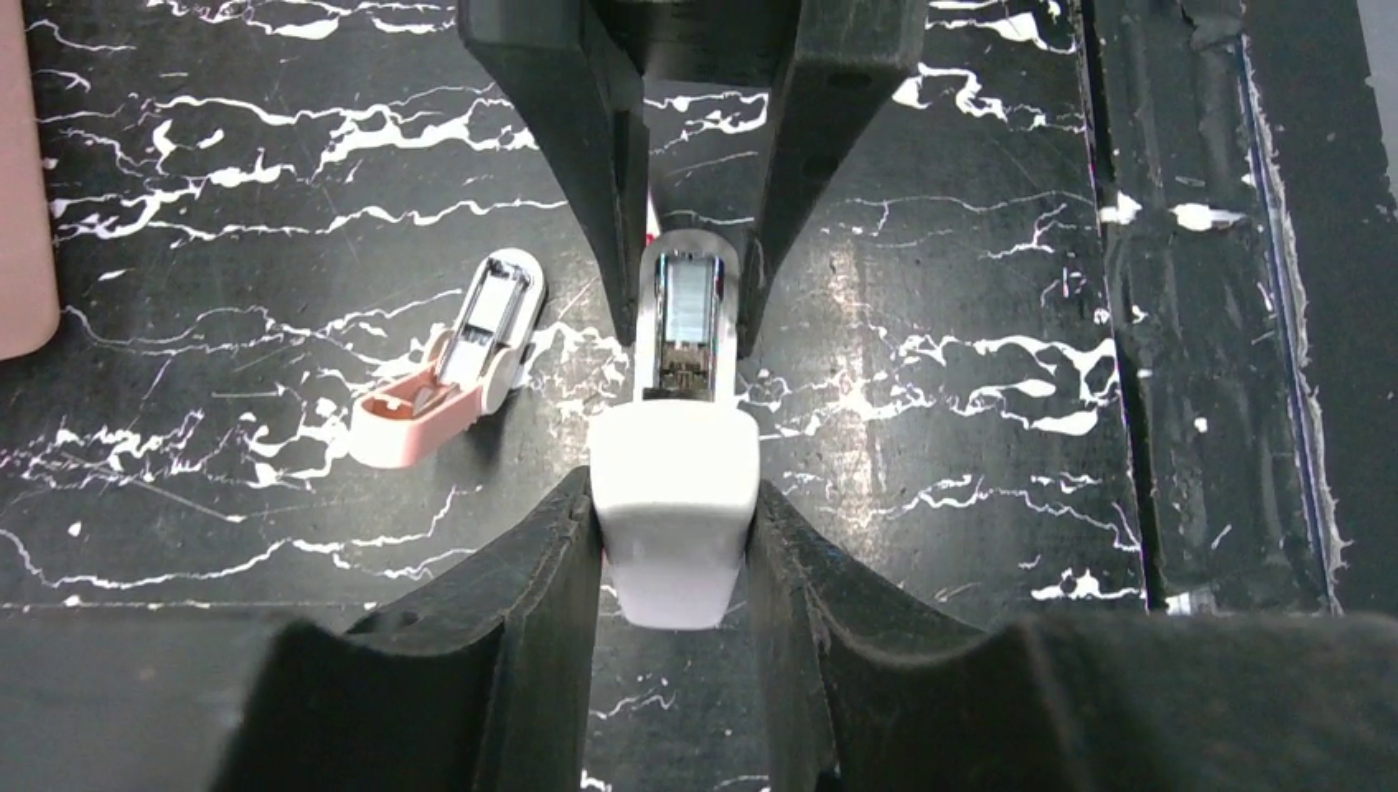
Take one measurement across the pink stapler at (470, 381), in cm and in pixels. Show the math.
Real size ≈ 3.4 cm
Endpoints: (428, 344), (498, 407)
Apparent size = √((498 - 428)² + (407 - 344)²) = 94 px
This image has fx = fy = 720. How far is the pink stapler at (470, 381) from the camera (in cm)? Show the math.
Distance from the camera = focal length · real size / apparent size = 720 · 3.4 / 94 = 26.0 cm
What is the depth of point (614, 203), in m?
0.17
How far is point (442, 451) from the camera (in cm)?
27.8
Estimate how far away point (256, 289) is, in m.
0.29
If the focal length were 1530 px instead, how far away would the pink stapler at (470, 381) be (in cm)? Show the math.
Distance from the camera = focal length · real size / apparent size = 1530 · 3.4 / 94 = 55.3 cm
